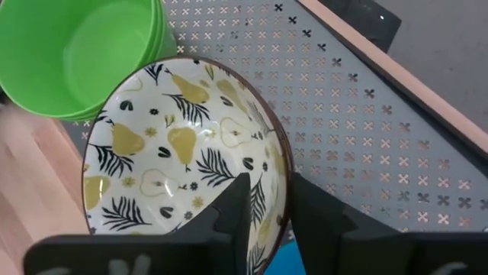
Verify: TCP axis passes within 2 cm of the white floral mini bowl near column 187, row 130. no
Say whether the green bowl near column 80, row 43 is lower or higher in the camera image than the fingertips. higher
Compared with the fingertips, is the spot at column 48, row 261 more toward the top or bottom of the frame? bottom
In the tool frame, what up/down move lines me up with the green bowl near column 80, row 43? 5.8 cm up
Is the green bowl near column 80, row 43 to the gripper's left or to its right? left
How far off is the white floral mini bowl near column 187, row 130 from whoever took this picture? approx. 15.1 cm
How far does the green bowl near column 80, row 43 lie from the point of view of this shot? approx. 20.4 cm
